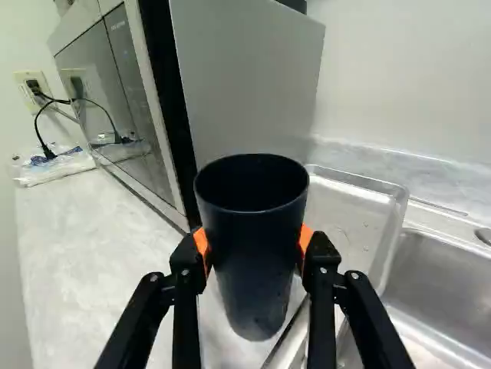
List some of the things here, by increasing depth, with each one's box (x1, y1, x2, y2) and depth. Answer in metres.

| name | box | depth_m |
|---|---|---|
| silver microwave | [48, 0, 325, 231] | 0.180 |
| stainless steel sink | [338, 229, 491, 369] | 0.322 |
| metal tray | [263, 165, 409, 369] | 0.345 |
| black power cord | [31, 88, 133, 160] | 0.517 |

